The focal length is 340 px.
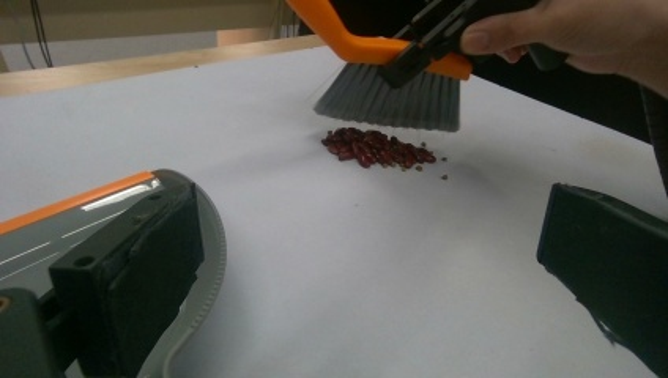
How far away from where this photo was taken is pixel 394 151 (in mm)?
333

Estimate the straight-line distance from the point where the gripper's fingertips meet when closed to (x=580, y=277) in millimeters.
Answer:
62

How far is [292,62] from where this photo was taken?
0.491 m

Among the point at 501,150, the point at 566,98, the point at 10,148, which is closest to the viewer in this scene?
the point at 10,148

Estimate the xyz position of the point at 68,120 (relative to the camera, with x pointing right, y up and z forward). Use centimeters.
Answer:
(-22.6, 5.8, 28.8)

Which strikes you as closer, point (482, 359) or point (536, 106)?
point (482, 359)

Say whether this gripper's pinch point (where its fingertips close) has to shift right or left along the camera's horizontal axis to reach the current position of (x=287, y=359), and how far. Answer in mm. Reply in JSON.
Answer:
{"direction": "left", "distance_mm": 33}

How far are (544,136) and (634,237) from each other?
1.401 ft

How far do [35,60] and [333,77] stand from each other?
51.25 inches

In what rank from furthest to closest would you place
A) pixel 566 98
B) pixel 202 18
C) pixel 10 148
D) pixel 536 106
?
1. pixel 202 18
2. pixel 566 98
3. pixel 536 106
4. pixel 10 148

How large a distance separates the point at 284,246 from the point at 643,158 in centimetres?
48.6

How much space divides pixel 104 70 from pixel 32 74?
0.219 ft

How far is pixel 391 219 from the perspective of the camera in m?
0.260

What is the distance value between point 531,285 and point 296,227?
16.5cm

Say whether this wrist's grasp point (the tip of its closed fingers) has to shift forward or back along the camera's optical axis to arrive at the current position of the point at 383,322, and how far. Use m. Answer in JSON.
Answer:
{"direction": "forward", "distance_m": 0.080}

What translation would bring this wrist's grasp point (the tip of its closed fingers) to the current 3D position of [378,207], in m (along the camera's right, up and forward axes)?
(0.025, -0.012, 0.158)

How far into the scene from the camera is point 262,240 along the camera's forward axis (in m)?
0.223

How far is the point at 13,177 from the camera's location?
228mm

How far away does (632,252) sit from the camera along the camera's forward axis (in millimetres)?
71

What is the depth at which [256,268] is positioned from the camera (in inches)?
8.07

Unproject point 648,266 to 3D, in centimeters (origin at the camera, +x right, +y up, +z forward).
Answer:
(6.3, -1.6, 6.9)

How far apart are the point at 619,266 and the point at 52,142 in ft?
1.124

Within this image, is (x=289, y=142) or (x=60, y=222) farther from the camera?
(x=289, y=142)

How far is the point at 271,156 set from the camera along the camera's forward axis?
29.8 centimetres

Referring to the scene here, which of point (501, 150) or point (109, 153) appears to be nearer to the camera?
point (109, 153)

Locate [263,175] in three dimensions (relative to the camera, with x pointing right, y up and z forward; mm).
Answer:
(-56, 11, 276)

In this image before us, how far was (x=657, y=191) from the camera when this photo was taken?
373mm
